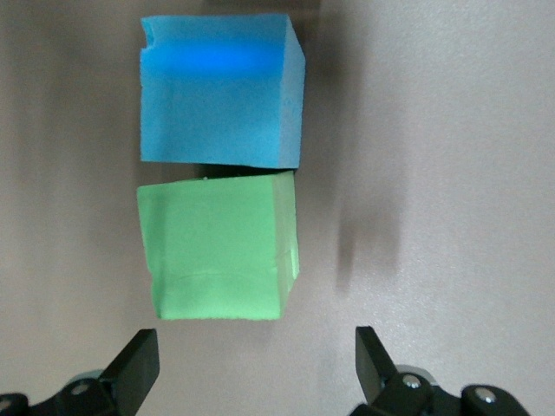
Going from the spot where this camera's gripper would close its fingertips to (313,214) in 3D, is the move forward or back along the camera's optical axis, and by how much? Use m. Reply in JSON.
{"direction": "forward", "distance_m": 0.027}

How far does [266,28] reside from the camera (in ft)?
0.414

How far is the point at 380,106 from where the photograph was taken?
178 mm

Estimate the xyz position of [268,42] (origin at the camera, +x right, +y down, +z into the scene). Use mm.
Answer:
(-4, -63, 127)

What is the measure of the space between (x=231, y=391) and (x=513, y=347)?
166 mm

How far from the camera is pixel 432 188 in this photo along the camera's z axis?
178mm

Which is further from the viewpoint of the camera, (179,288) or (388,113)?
(388,113)

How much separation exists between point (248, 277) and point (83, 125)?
0.511ft

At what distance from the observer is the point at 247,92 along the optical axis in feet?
0.427

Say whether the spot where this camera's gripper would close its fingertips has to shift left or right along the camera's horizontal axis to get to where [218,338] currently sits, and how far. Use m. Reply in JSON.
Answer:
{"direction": "left", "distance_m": 0.028}

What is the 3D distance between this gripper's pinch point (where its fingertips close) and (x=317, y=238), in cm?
6.1

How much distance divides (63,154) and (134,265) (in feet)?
0.281

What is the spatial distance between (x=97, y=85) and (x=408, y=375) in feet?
0.736

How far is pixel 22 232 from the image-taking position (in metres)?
0.229

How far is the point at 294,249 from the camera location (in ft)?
0.593

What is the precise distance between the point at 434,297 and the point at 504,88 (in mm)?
114

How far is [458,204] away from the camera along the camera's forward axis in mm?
177

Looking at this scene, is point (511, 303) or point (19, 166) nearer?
point (511, 303)

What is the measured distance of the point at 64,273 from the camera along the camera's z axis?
227 millimetres

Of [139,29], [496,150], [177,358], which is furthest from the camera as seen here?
[177,358]

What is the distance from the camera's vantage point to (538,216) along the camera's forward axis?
0.170m

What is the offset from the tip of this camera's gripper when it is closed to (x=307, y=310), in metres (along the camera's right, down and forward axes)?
(0.027, 0.000, 0.035)

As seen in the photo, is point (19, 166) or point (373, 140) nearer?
point (373, 140)

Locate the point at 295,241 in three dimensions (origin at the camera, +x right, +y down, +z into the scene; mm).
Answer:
(9, 18, 185)

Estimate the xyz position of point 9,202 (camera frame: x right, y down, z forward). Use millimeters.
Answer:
(-186, -5, 228)

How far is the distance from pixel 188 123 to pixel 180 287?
0.225ft

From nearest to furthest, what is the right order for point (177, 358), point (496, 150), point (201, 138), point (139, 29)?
1. point (201, 138)
2. point (496, 150)
3. point (139, 29)
4. point (177, 358)
